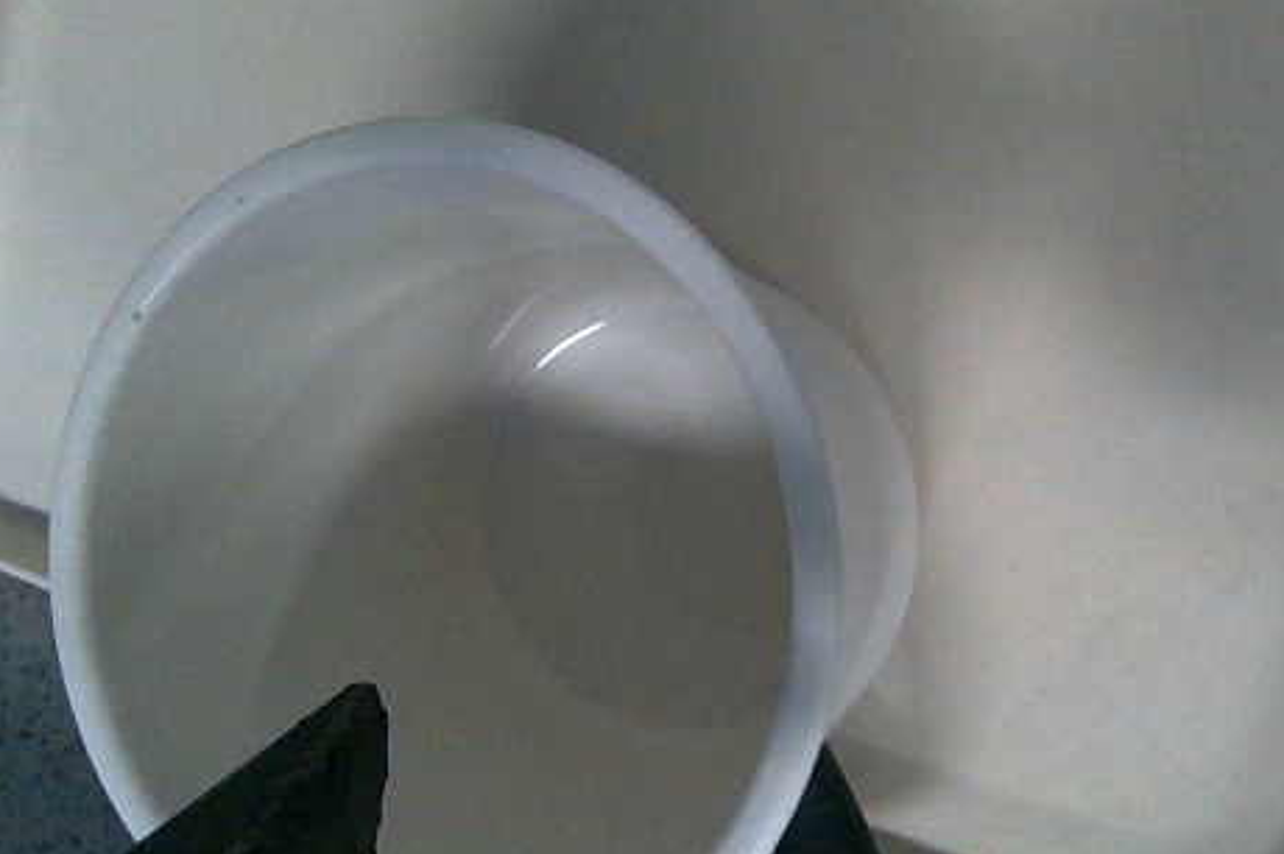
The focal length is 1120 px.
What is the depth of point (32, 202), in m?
0.24
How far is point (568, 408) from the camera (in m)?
0.20
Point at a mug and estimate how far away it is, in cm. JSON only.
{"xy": [436, 420], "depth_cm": 18.8}
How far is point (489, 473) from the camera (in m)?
0.20
